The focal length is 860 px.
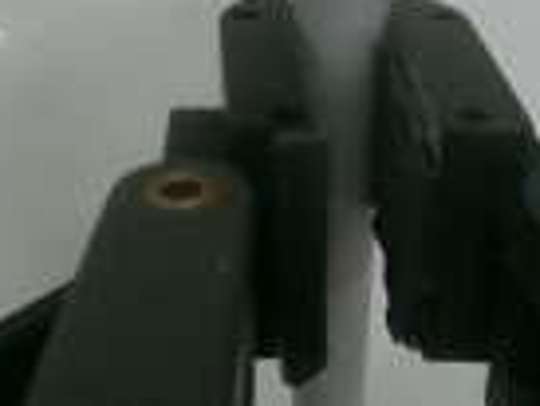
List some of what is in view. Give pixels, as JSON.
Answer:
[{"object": "marker", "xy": [340, 147]}]

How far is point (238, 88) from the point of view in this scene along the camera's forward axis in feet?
0.30

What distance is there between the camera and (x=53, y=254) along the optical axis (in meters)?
0.14

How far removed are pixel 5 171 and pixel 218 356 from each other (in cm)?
9.0

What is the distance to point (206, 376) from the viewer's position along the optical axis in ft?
0.20

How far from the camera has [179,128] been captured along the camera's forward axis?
9.8cm

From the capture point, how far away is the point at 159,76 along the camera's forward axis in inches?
5.87

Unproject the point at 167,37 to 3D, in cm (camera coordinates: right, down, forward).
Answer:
(-1.8, -2.9, 14.9)

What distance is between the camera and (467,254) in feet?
0.29

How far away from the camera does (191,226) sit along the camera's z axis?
76mm

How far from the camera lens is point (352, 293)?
0.12 meters

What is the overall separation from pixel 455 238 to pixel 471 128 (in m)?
0.01

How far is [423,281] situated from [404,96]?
2.0 cm

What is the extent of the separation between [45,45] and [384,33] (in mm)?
64

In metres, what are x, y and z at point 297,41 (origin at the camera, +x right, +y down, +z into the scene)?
(0.003, -0.019, 0.101)
